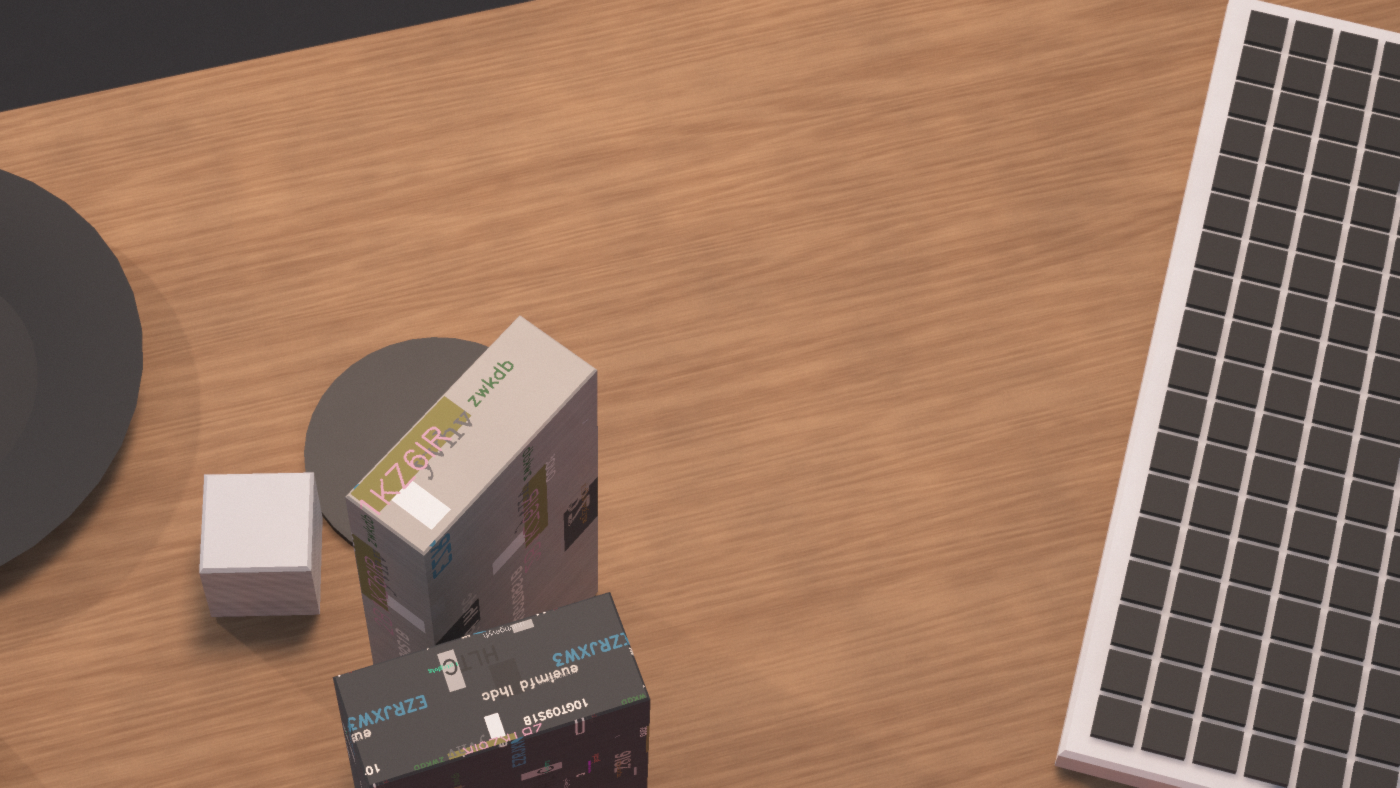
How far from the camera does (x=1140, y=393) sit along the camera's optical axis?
1.140 metres

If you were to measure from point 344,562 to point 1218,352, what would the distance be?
1.147 ft

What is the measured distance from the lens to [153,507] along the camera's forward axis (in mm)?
1117

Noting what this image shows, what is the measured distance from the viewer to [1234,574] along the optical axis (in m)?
1.097

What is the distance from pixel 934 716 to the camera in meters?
1.084

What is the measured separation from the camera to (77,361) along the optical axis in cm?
113.5

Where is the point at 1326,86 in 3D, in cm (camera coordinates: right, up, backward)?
(25.9, 12.7, -121.1)

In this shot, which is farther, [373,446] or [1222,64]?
[1222,64]

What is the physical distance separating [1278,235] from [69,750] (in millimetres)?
511

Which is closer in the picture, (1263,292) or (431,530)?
(431,530)

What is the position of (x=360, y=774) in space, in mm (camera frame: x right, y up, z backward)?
(-105, -118, -905)

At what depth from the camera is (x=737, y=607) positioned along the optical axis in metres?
1.104

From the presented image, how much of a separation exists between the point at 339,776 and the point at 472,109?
0.297 m

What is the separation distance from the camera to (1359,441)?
1.128 m

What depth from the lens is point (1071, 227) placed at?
1.191 meters

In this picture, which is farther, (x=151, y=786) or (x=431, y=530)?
(x=151, y=786)

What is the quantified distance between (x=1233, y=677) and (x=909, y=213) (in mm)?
238
